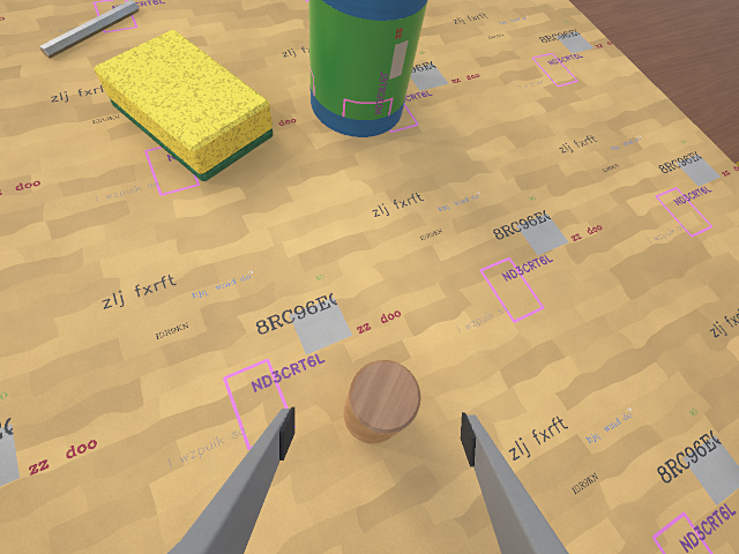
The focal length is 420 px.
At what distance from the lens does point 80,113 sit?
0.269 m

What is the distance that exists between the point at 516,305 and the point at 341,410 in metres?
0.116

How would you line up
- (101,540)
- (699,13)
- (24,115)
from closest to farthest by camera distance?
1. (101,540)
2. (24,115)
3. (699,13)

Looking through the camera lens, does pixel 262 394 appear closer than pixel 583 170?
Yes

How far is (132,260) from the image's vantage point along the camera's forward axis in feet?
0.749

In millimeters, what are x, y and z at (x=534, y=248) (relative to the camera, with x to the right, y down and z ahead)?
(104, -18, 261)

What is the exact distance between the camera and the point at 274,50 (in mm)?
316

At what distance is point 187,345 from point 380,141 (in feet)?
0.582

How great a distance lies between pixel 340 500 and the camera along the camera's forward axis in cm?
18.8

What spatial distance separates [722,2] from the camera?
170.2 centimetres

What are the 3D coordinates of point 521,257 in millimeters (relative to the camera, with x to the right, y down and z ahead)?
(94, -12, 257)

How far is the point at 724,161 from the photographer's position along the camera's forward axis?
31.9 centimetres

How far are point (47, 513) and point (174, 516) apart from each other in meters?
0.050

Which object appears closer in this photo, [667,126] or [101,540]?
[101,540]

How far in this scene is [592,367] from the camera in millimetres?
230

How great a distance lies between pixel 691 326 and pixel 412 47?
0.234m

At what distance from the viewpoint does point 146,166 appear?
0.256 meters
